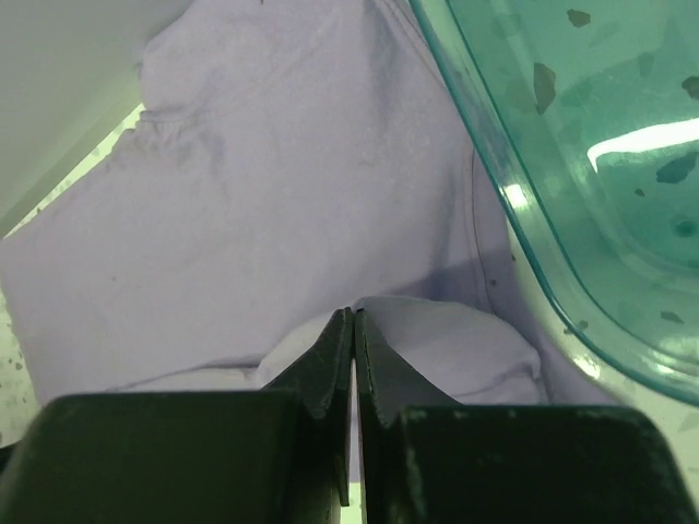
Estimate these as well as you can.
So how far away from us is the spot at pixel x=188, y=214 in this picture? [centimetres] I'd estimate 38.3 centimetres.
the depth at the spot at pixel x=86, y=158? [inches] Estimated at 17.6 inches.
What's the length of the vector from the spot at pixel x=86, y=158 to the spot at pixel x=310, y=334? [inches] Roughly 12.6 inches in a straight line.
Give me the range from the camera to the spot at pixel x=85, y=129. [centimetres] Looks like 44.0 centimetres.
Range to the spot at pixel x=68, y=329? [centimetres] Roughly 51.6 centimetres from the viewpoint.
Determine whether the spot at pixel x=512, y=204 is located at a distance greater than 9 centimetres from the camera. yes
